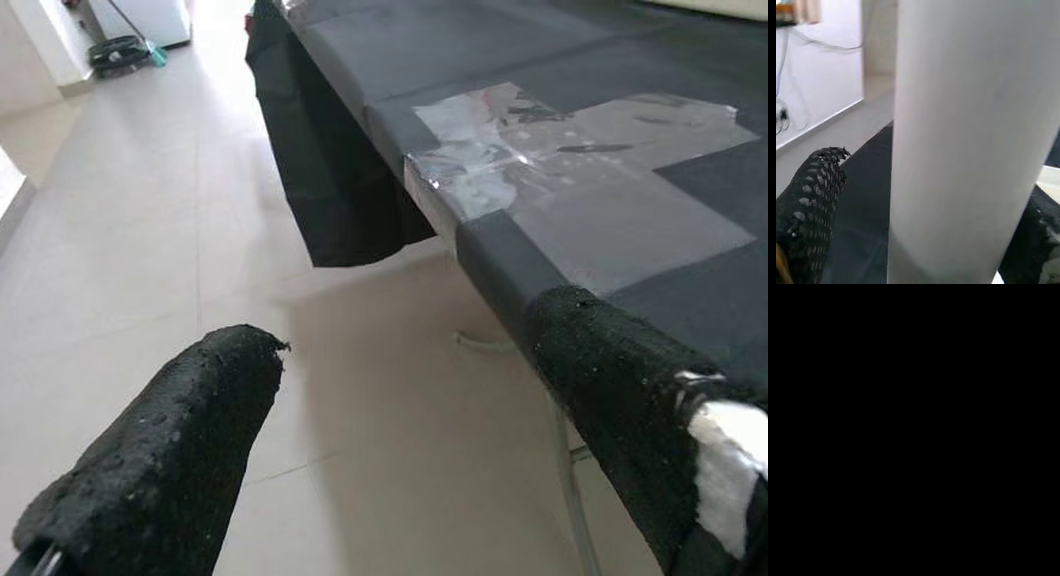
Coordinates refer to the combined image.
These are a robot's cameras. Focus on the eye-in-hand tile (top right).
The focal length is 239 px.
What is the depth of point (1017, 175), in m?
0.051
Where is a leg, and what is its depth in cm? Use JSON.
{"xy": [969, 136], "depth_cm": 4.8}
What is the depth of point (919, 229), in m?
0.059
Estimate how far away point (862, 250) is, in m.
0.284
